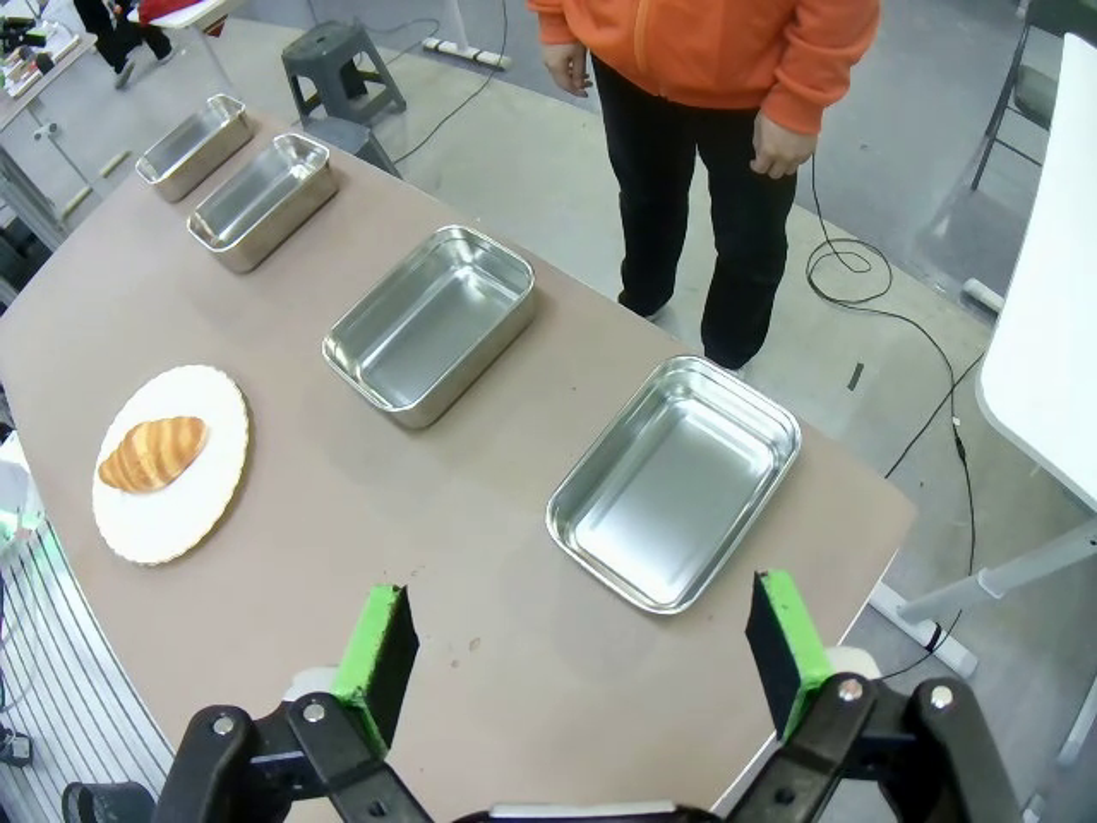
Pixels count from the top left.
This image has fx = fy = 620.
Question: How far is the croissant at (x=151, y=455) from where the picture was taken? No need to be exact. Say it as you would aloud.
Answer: Fifty-three centimetres.

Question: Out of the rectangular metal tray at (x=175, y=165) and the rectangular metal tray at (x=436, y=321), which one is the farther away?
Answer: The rectangular metal tray at (x=175, y=165).

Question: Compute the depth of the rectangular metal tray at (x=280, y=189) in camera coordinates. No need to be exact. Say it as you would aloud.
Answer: Seventy-two centimetres.

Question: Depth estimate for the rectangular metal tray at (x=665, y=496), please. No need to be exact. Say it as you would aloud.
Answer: Forty-nine centimetres.

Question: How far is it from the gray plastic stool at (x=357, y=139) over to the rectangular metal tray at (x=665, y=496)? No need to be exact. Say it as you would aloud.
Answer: One hundred thirty-eight centimetres.

